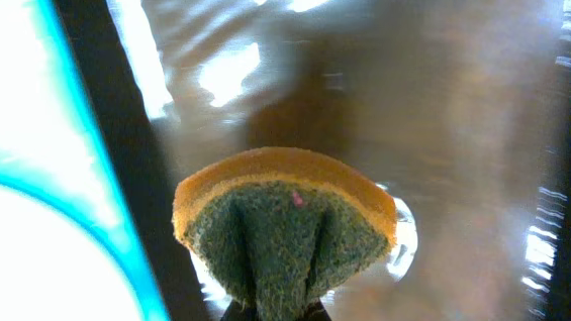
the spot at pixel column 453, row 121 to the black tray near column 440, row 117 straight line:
0.6 cm
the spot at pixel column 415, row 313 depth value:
18.2 cm
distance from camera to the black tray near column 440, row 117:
14.2 cm
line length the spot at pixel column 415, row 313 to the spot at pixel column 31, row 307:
22.3 cm
